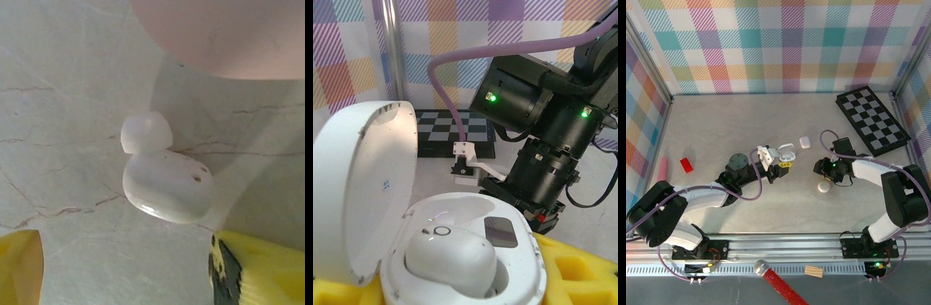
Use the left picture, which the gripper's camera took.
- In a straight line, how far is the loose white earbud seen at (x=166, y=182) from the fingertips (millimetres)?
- roughly 25 mm
